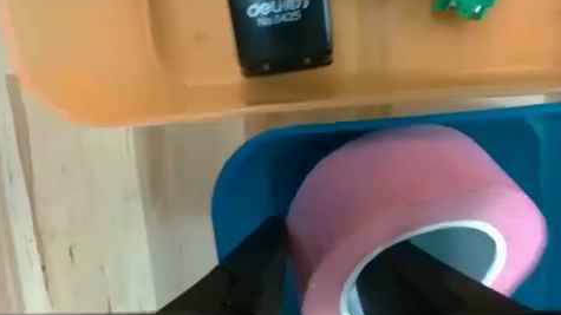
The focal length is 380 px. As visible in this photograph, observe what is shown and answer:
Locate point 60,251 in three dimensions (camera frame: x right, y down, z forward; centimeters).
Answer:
(-9.2, 4.0, 15.9)

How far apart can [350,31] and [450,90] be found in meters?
0.042

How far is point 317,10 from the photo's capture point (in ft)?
0.347

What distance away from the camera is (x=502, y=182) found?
0.273ft

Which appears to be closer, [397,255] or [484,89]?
[397,255]

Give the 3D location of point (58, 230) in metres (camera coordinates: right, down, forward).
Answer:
(-0.092, 0.030, 0.158)

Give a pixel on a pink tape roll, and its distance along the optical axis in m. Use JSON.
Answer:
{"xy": [421, 211], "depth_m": 0.078}

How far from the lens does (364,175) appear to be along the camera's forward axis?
8.6cm

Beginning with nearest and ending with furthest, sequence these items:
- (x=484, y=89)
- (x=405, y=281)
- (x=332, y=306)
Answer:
(x=405, y=281) → (x=332, y=306) → (x=484, y=89)

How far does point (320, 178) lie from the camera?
9.3 cm

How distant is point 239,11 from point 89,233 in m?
0.111

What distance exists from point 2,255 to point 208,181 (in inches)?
3.69

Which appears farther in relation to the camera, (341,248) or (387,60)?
(387,60)

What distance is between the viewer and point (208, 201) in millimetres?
155

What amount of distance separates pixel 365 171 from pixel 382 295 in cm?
2.7

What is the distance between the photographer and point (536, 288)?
0.155 meters

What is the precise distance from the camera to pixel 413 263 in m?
0.074

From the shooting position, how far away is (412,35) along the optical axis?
141mm
